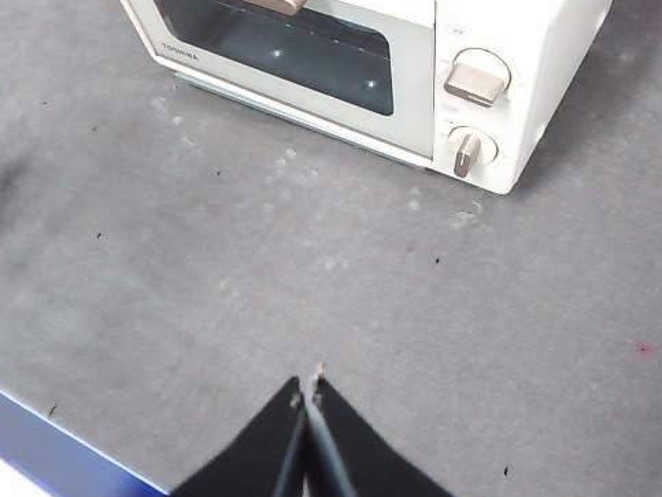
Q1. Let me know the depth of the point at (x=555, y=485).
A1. It's 41.6 cm away.

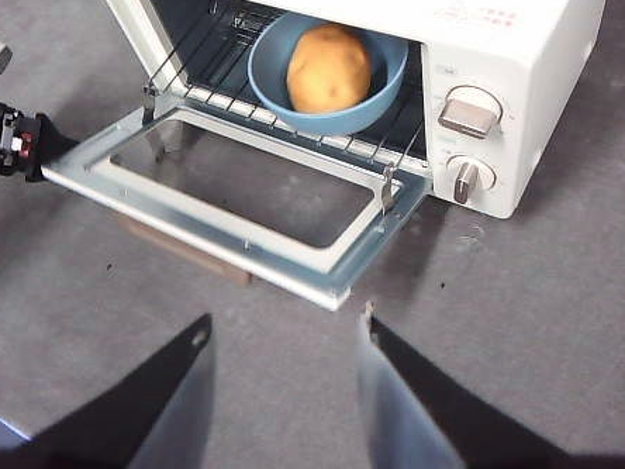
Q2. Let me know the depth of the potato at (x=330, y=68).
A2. It's 46.5 cm away.

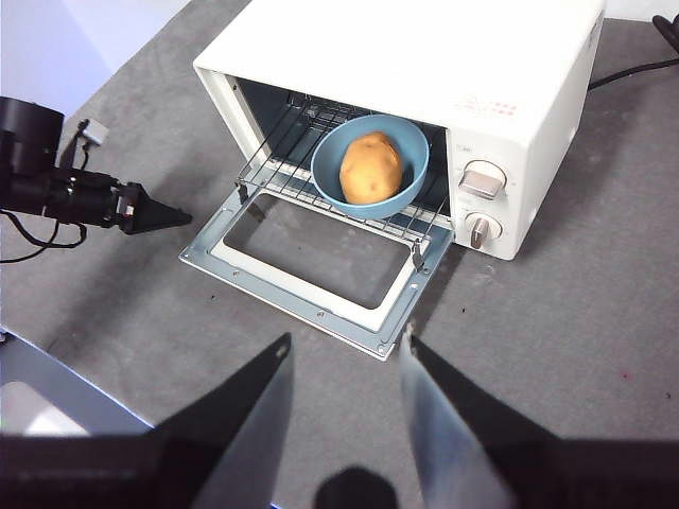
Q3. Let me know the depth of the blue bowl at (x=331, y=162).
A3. It's 51.4 cm away.

